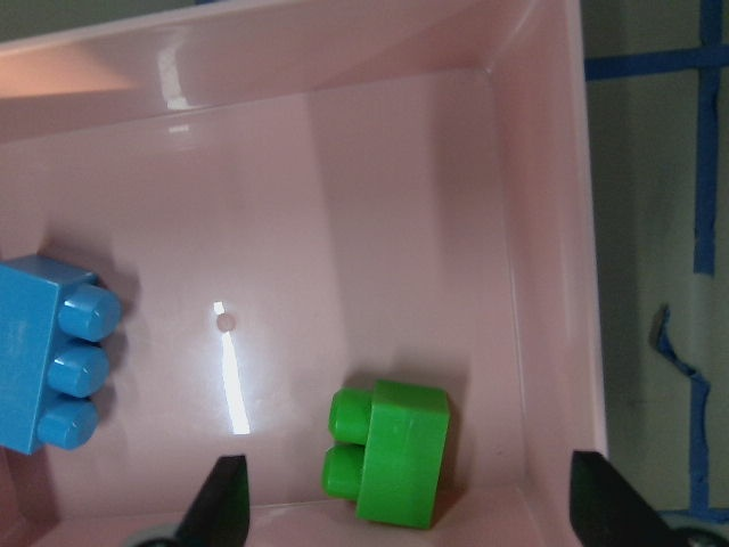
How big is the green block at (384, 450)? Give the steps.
Real size: about 7.3 cm
Opposite edges: (373, 520), (395, 382)
Size in the image = sqrt((395 - 373)^2 + (520 - 382)^2) = 140 px
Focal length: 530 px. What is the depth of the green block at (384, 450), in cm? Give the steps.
Depth = focal length * real size / size in the image = 530 * 7.3 / 140 = 27.6 cm
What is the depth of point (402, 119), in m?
0.278
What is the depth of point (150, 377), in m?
0.310
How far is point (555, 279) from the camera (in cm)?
22.6
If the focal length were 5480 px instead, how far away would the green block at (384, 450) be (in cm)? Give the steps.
Depth = focal length * real size / size in the image = 5480 * 7.3 / 140 = 285.7 cm
